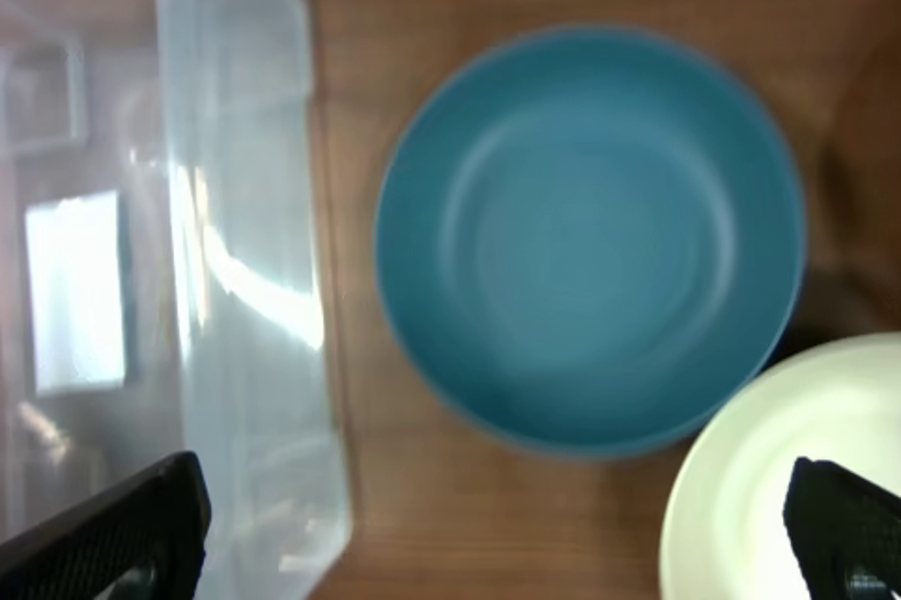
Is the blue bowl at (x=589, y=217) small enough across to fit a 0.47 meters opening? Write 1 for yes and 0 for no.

1

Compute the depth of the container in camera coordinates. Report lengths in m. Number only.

0.386

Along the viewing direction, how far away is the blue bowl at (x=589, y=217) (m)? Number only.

0.331

